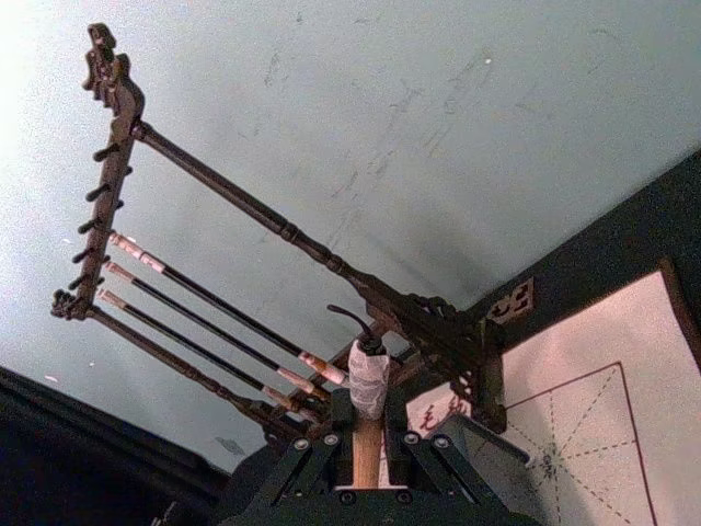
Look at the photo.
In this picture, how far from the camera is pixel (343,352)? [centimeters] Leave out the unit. 37.9
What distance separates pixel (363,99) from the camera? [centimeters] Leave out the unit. 34.7
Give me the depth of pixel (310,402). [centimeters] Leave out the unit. 44.4
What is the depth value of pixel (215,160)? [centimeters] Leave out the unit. 42.5
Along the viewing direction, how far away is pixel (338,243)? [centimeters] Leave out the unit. 45.5
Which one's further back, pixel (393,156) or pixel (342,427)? pixel (393,156)
